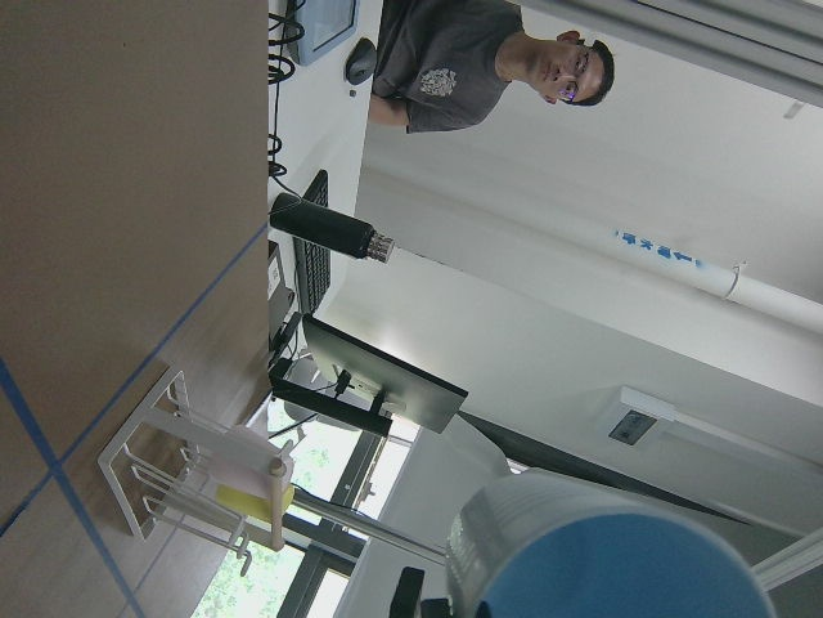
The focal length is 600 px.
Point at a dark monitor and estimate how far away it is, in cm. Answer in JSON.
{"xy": [418, 395], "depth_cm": 112.7}
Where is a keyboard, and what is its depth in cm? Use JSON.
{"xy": [313, 258], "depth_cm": 137.0}
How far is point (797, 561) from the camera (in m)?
0.892
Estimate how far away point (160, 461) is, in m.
0.759
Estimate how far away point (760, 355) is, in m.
2.413
